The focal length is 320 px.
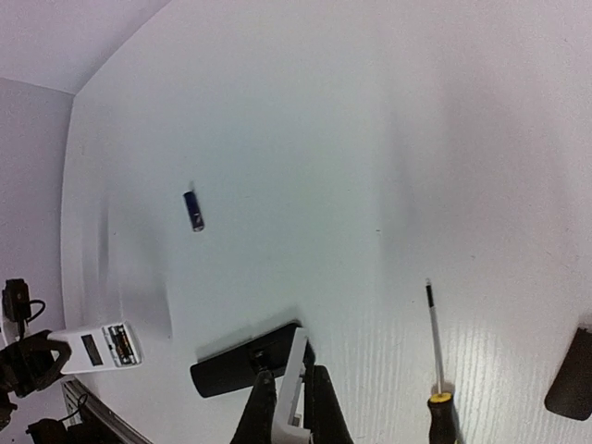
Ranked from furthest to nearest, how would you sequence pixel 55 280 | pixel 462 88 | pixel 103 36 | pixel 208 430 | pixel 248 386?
pixel 55 280, pixel 103 36, pixel 208 430, pixel 248 386, pixel 462 88

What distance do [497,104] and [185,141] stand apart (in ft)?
1.01

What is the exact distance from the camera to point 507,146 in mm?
164

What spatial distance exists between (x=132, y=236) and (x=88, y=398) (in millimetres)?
447

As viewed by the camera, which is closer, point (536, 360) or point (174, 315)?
point (536, 360)

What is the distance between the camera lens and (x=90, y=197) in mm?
508

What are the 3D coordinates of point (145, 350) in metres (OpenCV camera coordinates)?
(-0.194, 0.172, 0.377)

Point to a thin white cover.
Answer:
(295, 389)

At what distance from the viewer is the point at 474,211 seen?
0.579 feet

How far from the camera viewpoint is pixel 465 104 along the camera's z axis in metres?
0.18

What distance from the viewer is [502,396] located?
0.15m

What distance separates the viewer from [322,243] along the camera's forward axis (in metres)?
0.24

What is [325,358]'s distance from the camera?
23.0 centimetres

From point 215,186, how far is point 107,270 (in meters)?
0.28

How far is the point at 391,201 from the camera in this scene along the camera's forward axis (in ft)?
0.68

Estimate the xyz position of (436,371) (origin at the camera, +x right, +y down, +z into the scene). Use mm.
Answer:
(98, 100, 182)

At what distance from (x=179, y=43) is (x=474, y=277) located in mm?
431

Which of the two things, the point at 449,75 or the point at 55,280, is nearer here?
the point at 449,75
